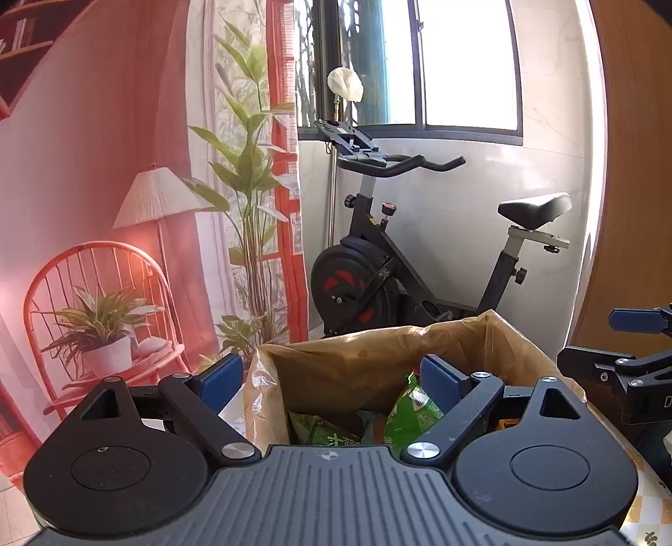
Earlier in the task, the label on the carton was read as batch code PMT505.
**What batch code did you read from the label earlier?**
The batch code read earlier was PMT505.

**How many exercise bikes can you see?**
There is one exercise bike.

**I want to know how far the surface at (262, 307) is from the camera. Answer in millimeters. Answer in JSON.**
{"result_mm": 997}

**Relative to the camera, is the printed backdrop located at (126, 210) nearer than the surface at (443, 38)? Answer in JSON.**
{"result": true}

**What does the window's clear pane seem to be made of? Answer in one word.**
Glass

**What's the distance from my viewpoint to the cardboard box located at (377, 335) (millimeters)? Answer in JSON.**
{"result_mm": 358}

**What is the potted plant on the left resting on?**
The potted plant is resting on the red chair.

